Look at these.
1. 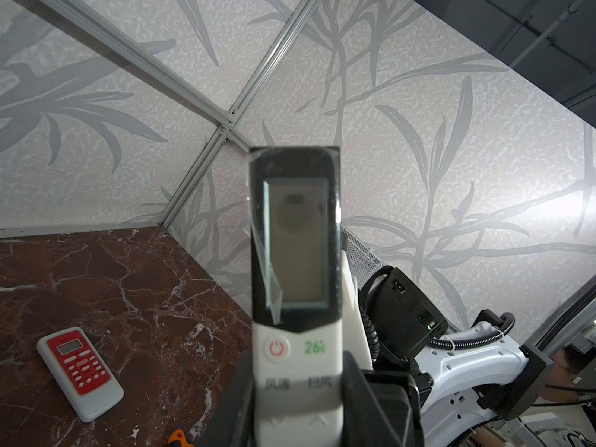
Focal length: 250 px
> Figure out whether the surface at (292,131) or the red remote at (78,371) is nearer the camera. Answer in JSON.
{"value": "red remote at (78,371)"}
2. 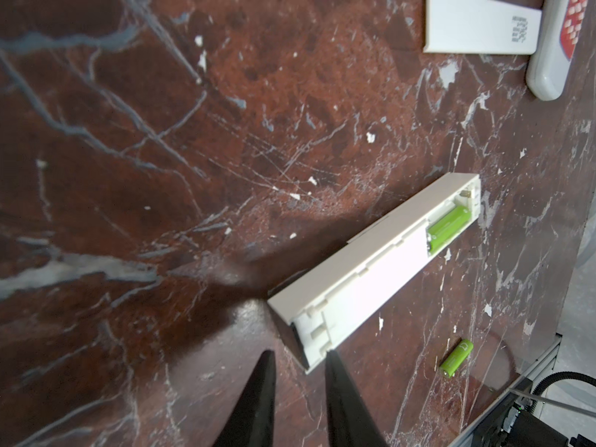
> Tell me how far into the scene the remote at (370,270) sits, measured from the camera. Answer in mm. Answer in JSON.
{"value_mm": 115}
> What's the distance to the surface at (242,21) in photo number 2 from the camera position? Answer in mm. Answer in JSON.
{"value_mm": 89}
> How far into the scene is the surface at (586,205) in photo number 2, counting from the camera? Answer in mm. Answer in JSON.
{"value_mm": 449}
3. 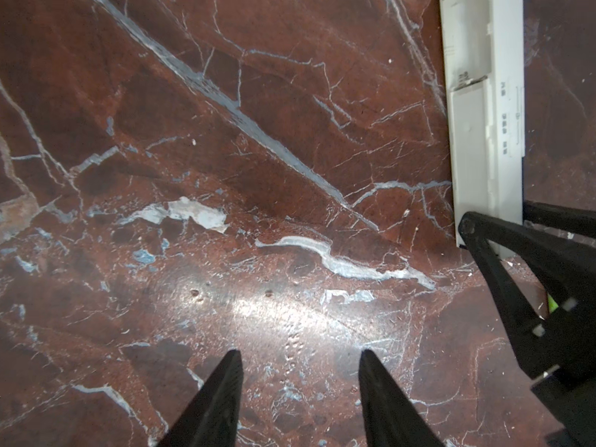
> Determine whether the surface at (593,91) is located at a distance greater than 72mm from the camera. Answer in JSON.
{"value": true}
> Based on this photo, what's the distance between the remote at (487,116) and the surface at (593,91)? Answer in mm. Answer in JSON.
{"value_mm": 111}
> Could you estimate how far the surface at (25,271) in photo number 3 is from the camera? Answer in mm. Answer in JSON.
{"value_mm": 132}
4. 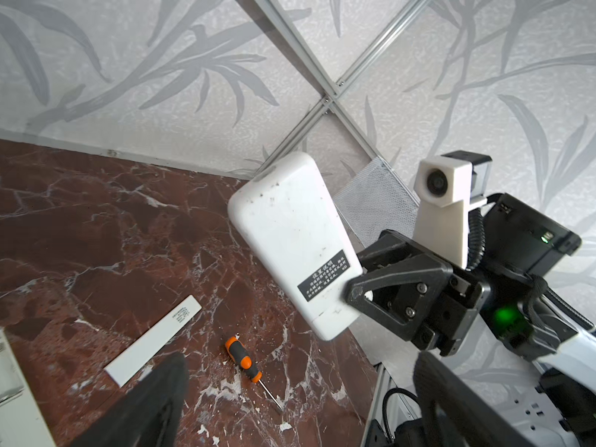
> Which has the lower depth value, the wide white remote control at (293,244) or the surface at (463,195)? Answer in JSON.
{"value": "wide white remote control at (293,244)"}
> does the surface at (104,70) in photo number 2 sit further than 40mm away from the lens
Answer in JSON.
{"value": true}
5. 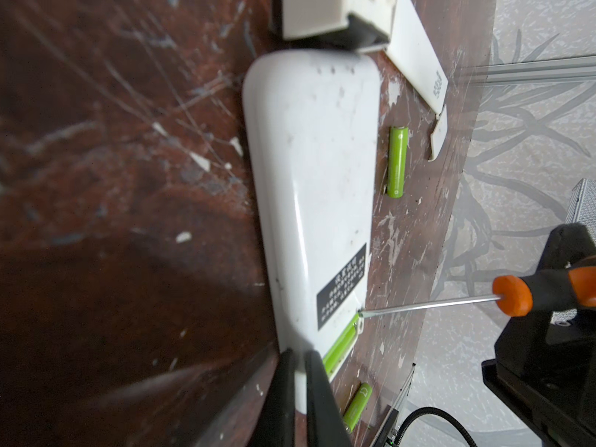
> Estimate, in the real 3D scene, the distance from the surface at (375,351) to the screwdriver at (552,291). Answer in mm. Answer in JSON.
{"value_mm": 172}
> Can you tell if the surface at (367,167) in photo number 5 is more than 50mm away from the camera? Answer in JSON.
{"value": true}
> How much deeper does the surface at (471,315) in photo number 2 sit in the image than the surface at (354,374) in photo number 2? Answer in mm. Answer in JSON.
{"value_mm": 87}
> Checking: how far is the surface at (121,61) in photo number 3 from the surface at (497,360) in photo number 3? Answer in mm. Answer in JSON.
{"value_mm": 308}
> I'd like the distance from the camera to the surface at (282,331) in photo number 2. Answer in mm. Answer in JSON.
{"value_mm": 110}
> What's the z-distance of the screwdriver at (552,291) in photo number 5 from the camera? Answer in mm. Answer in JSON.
{"value_mm": 112}
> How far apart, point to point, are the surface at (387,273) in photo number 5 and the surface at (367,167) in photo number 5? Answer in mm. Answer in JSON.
{"value_mm": 157}
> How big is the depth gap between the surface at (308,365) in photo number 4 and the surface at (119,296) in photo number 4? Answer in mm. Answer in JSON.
{"value_mm": 196}
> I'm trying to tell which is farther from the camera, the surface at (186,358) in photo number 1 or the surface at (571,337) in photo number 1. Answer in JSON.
{"value": "surface at (571,337) in photo number 1"}
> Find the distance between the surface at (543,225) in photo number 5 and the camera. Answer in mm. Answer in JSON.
{"value_mm": 557}
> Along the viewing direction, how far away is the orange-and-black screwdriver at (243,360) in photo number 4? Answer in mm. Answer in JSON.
{"value_mm": 415}
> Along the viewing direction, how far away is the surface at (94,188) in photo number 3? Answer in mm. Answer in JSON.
{"value_mm": 130}
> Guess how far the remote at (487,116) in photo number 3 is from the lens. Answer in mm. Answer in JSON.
{"value_mm": 130}
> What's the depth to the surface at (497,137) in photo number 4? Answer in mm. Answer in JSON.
{"value_mm": 644}
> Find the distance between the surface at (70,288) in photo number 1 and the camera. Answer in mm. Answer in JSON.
{"value_mm": 460}
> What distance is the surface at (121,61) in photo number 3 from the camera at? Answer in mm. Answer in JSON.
{"value_mm": 122}
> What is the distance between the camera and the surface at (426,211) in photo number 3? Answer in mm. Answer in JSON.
{"value_mm": 163}
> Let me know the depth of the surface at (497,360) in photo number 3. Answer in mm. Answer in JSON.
{"value_mm": 196}
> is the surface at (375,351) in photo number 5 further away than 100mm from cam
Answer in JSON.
{"value": true}
